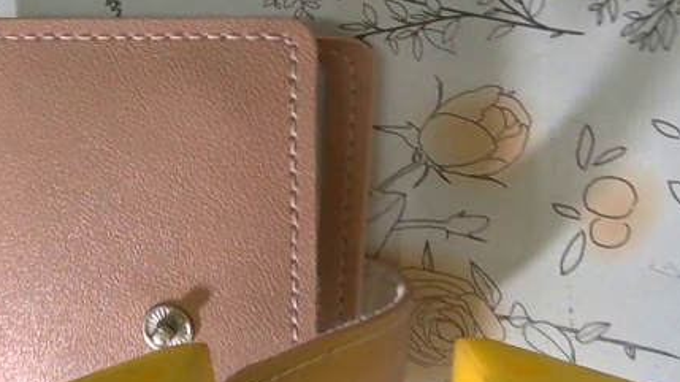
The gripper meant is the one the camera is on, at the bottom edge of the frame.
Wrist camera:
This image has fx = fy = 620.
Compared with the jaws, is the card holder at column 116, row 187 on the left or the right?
left

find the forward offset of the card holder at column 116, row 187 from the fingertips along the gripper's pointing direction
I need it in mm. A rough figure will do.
20

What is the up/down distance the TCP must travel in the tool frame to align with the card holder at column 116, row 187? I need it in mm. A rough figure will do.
up: 21

